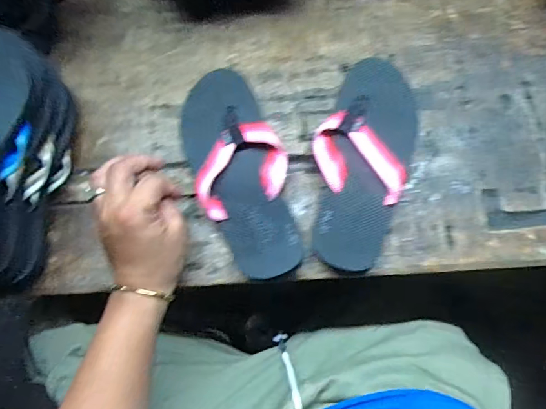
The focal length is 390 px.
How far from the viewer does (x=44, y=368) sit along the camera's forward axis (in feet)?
1.578

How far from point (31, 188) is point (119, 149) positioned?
0.339ft

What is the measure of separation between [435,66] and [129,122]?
37.8 cm

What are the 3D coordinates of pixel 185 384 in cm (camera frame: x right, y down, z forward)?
(-9.6, 19.7, 43.4)

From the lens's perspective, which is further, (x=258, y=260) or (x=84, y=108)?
(x=84, y=108)

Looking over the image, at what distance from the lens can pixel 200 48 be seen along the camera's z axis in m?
0.504

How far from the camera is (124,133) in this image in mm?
463

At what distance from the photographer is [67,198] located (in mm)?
450

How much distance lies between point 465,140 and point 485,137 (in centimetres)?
2.4

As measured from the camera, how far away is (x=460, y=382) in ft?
1.419

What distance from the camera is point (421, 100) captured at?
0.465 metres

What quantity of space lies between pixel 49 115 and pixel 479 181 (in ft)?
1.563

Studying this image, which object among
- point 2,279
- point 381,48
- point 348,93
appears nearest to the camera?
point 2,279

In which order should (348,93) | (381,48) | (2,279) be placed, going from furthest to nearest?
(381,48) → (348,93) → (2,279)

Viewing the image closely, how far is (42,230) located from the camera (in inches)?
16.57

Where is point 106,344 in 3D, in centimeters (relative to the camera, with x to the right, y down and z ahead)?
(-13.9, 11.7, 33.3)

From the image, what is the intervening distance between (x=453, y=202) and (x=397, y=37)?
0.729ft

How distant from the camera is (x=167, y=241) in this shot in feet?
1.203

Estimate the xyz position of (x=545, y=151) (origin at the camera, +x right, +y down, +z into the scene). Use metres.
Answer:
(0.316, -0.061, 0.453)

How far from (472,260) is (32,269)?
1.532 ft

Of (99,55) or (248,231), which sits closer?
(248,231)

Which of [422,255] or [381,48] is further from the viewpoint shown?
[381,48]

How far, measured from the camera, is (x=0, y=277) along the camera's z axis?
374 mm
